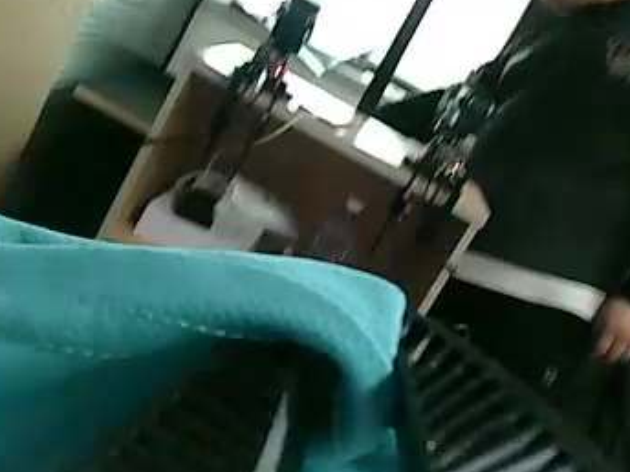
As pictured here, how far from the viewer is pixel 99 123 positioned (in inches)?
88.61

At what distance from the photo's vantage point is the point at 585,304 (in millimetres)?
1410

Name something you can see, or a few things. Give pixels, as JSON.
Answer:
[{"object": "teal shirt", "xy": [21, 339]}]

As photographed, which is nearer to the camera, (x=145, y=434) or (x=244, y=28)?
(x=145, y=434)

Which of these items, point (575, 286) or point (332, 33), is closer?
point (575, 286)

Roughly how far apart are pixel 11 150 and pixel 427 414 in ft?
6.481

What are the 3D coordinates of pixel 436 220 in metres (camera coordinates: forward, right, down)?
(1.517, 0.225, -0.028)

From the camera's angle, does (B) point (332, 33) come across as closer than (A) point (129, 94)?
No

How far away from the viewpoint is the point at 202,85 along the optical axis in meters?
1.636

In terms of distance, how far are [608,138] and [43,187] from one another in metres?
1.430

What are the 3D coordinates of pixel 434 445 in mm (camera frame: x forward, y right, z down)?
(99, 14, 25)

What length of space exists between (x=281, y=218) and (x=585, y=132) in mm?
602

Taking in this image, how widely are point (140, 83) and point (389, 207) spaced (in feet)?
3.363

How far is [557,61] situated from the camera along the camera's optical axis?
4.660ft

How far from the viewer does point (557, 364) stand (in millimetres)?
1467

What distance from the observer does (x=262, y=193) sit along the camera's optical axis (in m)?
1.642

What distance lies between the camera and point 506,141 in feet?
4.841

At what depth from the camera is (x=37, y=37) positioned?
1.821 metres
